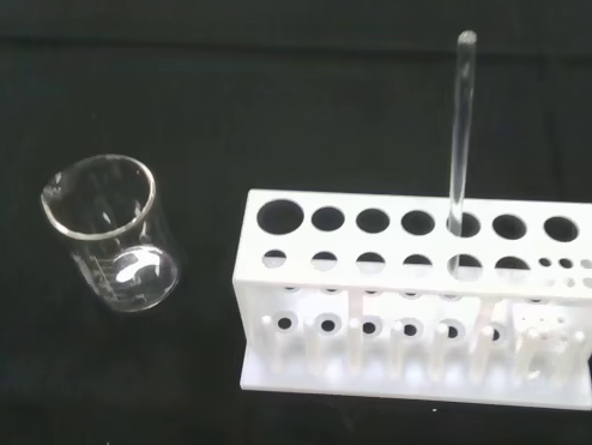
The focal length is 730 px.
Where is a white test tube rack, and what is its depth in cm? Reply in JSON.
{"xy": [426, 293], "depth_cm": 43.3}
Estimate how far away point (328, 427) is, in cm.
47.2
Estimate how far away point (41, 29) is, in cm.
71.7
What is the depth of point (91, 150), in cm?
62.1
